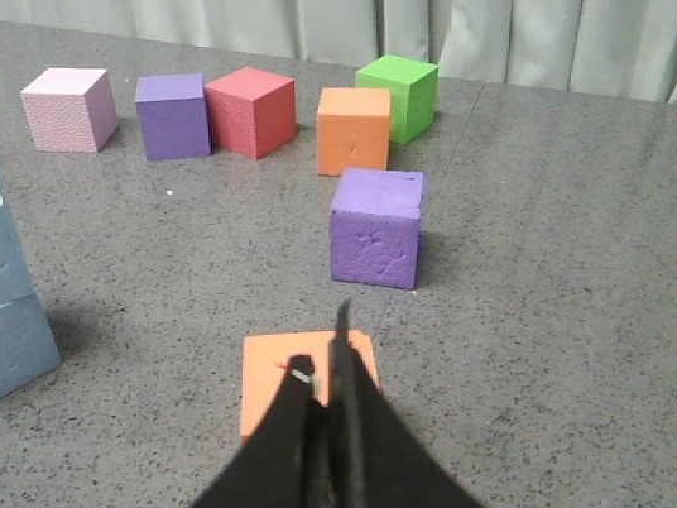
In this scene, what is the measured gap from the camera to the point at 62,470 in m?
0.319

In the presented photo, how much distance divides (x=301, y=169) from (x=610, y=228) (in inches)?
10.30

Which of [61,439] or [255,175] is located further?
[255,175]

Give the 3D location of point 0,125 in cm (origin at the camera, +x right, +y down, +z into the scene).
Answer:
(-35.3, -13.4, 63.8)

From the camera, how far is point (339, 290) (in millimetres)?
431

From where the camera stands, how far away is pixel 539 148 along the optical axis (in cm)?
60.1

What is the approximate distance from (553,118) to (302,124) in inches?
10.32

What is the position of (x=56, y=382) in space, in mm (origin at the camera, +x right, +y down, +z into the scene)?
(-165, 75, 364)

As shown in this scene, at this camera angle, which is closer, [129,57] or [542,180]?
[542,180]

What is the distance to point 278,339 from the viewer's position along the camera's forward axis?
31.0 cm

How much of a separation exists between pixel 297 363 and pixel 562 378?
11.76 inches

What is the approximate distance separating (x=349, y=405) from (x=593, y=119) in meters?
0.642

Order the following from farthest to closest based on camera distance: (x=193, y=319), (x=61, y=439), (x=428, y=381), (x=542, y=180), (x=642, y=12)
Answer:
(x=642, y=12)
(x=542, y=180)
(x=193, y=319)
(x=428, y=381)
(x=61, y=439)

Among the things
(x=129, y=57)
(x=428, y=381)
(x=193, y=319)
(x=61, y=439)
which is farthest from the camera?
(x=129, y=57)

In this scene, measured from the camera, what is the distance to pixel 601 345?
0.394m

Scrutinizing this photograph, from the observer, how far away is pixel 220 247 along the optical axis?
470 millimetres

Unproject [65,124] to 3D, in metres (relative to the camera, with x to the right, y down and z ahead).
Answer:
(-0.256, -0.121, 0.573)

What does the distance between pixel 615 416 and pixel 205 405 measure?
0.225 metres

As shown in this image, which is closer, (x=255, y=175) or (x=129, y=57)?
(x=255, y=175)

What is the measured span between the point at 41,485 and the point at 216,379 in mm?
103

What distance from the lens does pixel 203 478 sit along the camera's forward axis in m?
0.316

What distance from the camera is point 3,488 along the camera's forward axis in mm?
310

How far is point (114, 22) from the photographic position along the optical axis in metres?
0.866
